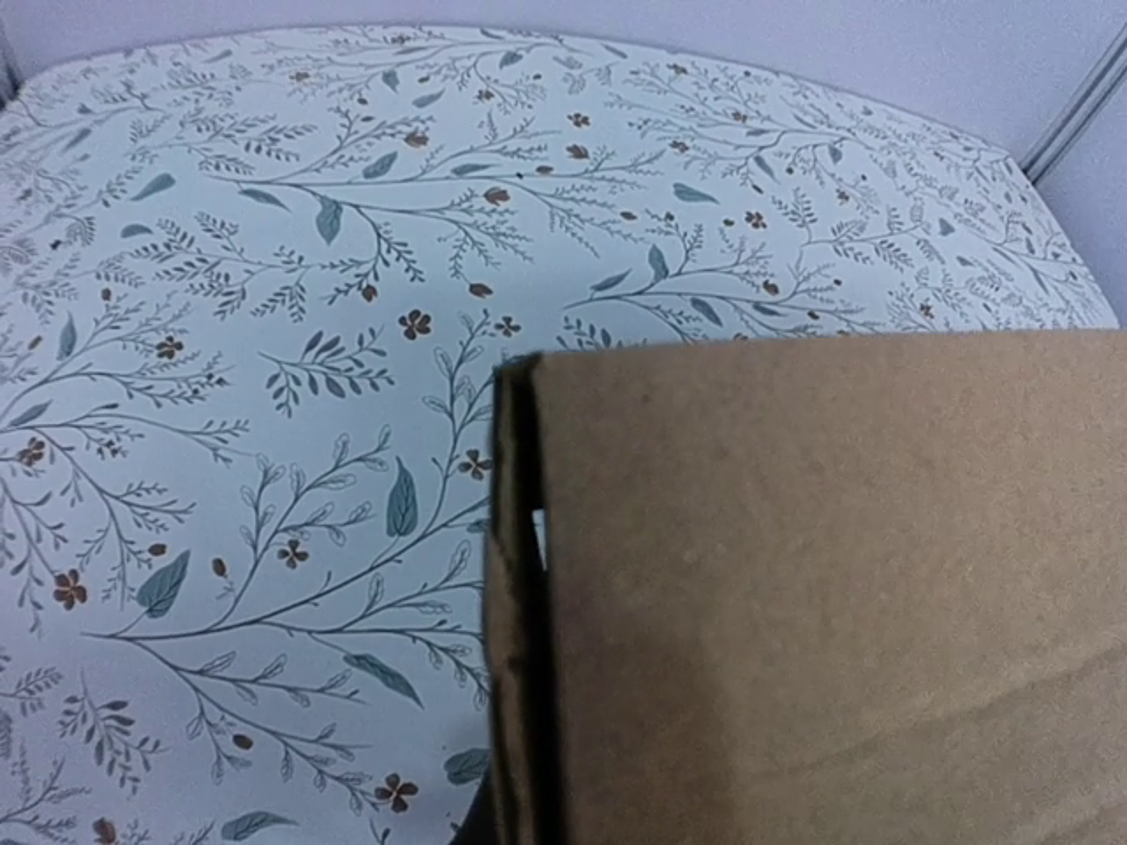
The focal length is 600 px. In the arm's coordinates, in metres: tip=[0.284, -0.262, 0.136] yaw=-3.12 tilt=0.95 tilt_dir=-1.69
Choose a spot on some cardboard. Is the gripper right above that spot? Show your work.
Cardboard: at (823, 615)
Where the gripper would land: (488, 718)
Error right in the picture ≈ 0.021 m
Error up in the picture ≈ 0.011 m
Picture right, in the arm's axes = (cos(yaw), sin(yaw)) = (cos(-3.12), sin(-3.12)) = (-1.000, -0.022)
Picture up, in the arm's axes = (-sin(yaw), cos(yaw)) = (0.022, -1.000)
Move = error right · picture right + error up · picture up = 0.021 · (-1.000, -0.022) + 0.011 · (0.022, -1.000) = (-0.021, -0.011) m
Goal = tip + move = (0.284, -0.262) + (-0.021, -0.011) = (0.263, -0.273) m
Distance to move = √((-0.021)² + (-0.011)²) = 0.024 m
Lined up (within 0.02 m)? 0.024 ≥ 0.02, so no
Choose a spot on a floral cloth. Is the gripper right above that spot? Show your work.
Floral cloth: at (284, 242)
Where the gripper would land: (488, 718)
Error right in the picture ≈ -0.127 m
Error up in the picture ≈ 0.227 m
Picture right, in the arm's axes = (cos(yaw), sin(yaw)) = (cos(-3.12), sin(-3.12)) = (-1.000, -0.022)
Picture up, in the arm's axes = (-sin(yaw), cos(yaw)) = (0.022, -1.000)
Move = error right · picture right + error up · picture up = -0.127 · (-1.000, -0.022) + 0.227 · (0.022, -1.000) = (0.132, -0.224) m
Goal = tip + move = (0.284, -0.262) + (0.132, -0.224) = (0.416, -0.486) m
Distance to move = √(0.132² + (-0.224)²) = 0.260 m
Lined up (within 0.02 m)? 0.260 ≥ 0.02, so no
